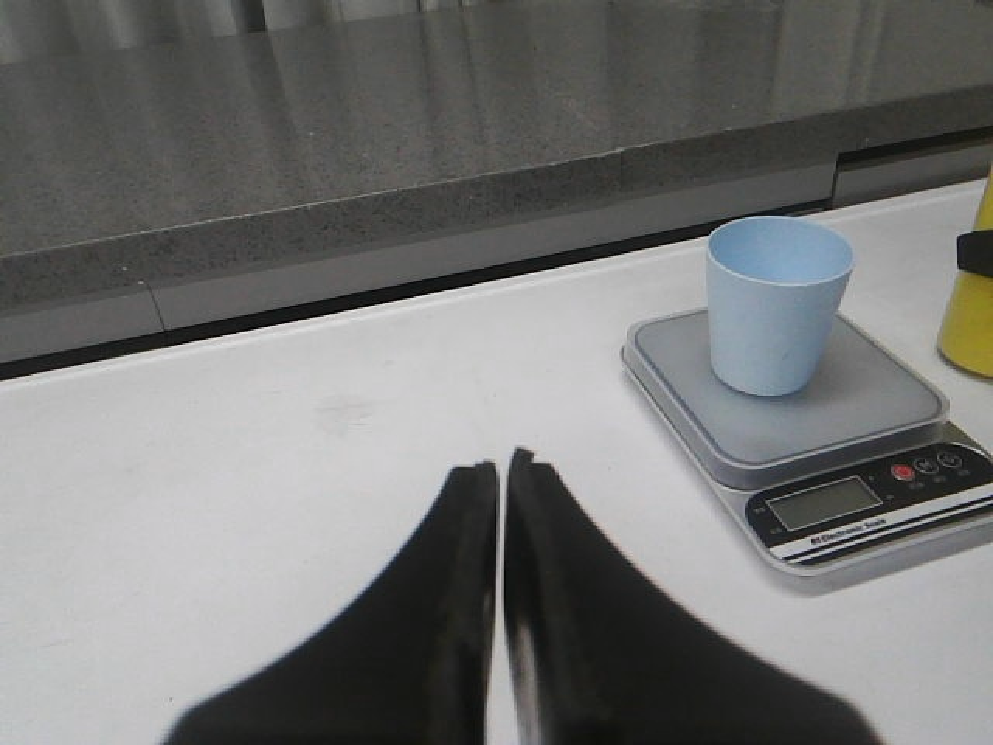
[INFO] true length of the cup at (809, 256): 100 millimetres.
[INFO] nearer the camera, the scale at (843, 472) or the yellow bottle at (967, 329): The scale.
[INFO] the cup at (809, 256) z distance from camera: 428 millimetres.
